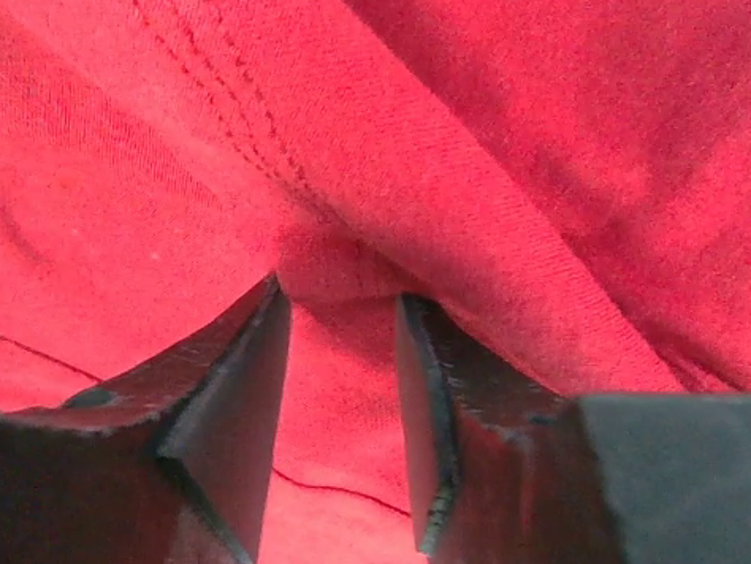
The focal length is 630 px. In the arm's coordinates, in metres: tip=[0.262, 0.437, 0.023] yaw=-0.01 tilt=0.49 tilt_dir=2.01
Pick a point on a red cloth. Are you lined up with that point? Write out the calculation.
Red cloth: at (528, 80)
Going straight down, the gripper lands at: (340, 287)
Gap right in the picture ≈ 0.037 m
Gap up in the picture ≈ 0.052 m
Picture right, in the arm's axes = (cos(yaw), sin(yaw)) = (cos(-0.01), sin(-0.01)) = (1.000, -0.010)
Picture up, in the arm's axes = (-sin(yaw), cos(yaw)) = (0.010, 1.000)
Move = gap right × picture right + gap up × picture up = 0.037 × (1.000, -0.010) + 0.052 × (0.010, 1.000) = (0.038, 0.052) m
New position = tip + move = (0.262, 0.437) + (0.038, 0.052) = (0.300, 0.489) m
Distance to move = √(0.038² + 0.052²) = 0.064 m
Lined up (within 0.02 m)? 0.064 ≥ 0.02, so no
